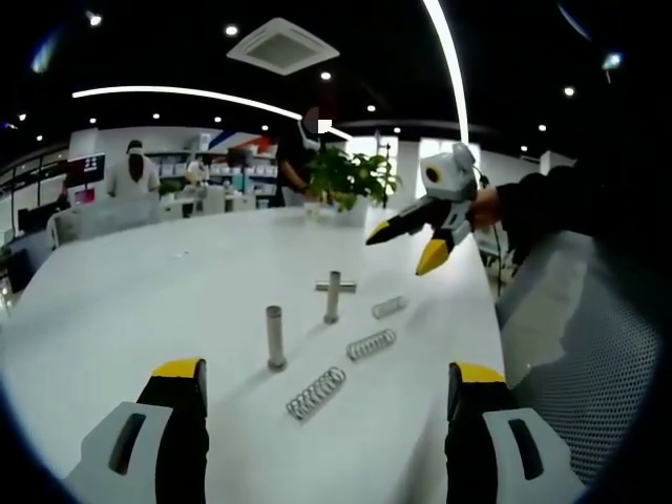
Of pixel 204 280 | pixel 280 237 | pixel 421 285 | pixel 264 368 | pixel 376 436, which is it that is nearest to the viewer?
pixel 376 436

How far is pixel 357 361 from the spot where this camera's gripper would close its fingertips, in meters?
0.081

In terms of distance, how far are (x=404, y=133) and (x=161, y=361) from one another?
214.33 inches

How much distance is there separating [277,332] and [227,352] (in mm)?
68

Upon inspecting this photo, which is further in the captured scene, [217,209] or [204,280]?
[217,209]

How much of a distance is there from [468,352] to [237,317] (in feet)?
0.868

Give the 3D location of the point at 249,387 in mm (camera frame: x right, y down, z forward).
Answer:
(-67, 100, 143)

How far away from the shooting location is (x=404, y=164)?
4544 mm

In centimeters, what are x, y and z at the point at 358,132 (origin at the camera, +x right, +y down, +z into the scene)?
(55.7, -309.0, 480.2)

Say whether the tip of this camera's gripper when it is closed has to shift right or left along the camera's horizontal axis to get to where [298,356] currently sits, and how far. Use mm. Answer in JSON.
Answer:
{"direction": "left", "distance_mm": 37}

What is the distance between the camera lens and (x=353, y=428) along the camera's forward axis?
119mm

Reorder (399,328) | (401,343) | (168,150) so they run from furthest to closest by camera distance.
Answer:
(168,150) > (399,328) > (401,343)

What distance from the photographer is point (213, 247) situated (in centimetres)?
49.6

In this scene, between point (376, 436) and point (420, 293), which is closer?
point (376, 436)

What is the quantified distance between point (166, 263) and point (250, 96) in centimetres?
408.1

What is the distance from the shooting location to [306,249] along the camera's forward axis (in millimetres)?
534

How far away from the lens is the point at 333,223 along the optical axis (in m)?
0.930

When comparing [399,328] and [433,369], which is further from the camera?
[399,328]

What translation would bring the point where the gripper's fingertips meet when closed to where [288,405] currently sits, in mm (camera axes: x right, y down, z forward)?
(-37, 46, 15)

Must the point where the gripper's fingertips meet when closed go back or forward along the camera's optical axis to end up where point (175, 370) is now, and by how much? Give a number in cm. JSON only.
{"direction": "back", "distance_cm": 4.4}

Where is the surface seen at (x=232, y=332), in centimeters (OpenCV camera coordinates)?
(-10.8, 7.7, 20.8)

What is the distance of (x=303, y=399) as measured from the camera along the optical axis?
0.139 metres

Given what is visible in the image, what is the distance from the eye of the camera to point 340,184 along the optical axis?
0.839 meters

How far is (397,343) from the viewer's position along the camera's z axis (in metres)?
0.216

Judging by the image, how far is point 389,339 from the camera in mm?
222

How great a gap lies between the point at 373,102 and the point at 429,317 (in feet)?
14.100

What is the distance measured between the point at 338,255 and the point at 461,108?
378.2 centimetres
